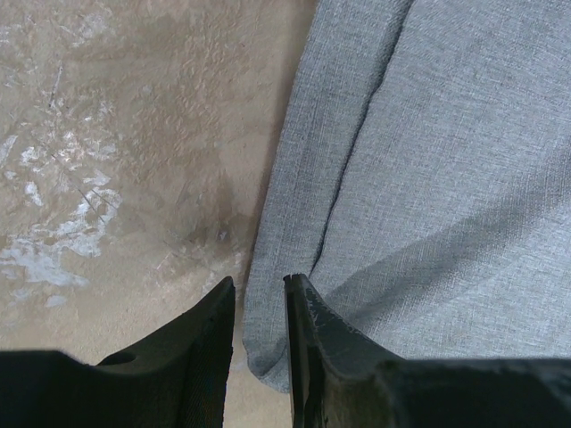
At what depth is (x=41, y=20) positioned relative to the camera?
122mm

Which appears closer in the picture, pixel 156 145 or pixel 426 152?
pixel 156 145

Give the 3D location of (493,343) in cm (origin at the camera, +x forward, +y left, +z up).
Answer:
(21.7, -11.9, -7.4)

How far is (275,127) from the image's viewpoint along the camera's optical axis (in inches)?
6.07

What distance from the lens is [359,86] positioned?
0.153m

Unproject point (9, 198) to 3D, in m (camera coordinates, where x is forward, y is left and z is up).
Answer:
(0.138, 0.100, 0.006)

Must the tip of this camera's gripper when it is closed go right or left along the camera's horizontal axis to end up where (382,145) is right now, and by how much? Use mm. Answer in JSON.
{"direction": "right", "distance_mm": 49}

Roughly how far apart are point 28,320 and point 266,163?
11.7 centimetres

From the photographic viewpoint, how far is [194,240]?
0.532 feet

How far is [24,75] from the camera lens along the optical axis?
12.6 cm

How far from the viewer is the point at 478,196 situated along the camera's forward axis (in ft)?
0.602

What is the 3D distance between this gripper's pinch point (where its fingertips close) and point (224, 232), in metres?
0.031

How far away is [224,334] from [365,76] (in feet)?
0.363

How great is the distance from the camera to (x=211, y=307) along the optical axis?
0.108m

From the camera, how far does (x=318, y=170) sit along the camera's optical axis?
161 mm

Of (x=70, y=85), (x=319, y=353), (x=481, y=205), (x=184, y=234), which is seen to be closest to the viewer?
(x=319, y=353)

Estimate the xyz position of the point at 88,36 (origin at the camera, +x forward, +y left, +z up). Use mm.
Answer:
(127, 66, 59)

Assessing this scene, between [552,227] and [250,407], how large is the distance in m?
0.187

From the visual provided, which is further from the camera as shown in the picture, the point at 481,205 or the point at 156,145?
the point at 481,205

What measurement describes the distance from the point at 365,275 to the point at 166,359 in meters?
0.127

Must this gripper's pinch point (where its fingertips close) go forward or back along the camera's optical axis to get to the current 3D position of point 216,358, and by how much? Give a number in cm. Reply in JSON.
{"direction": "back", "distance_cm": 5.2}

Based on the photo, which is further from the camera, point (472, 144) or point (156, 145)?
point (472, 144)

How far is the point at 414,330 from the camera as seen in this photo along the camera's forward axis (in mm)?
198

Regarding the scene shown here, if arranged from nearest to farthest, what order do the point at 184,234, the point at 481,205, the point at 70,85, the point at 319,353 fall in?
1. the point at 319,353
2. the point at 70,85
3. the point at 184,234
4. the point at 481,205

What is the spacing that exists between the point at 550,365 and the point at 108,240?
152 millimetres

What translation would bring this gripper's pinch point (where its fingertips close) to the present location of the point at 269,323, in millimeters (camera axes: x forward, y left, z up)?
(31, 0, -25)

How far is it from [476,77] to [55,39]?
6.38 inches
